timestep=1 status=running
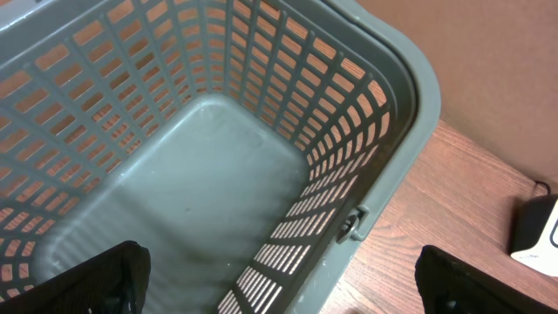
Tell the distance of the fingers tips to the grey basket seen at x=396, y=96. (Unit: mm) roughly 201 millimeters
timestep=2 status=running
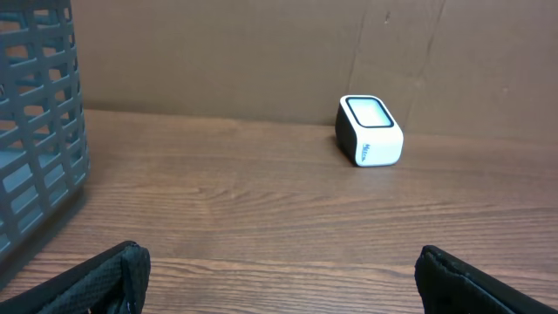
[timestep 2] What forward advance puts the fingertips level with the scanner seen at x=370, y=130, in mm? roughly 373 millimeters
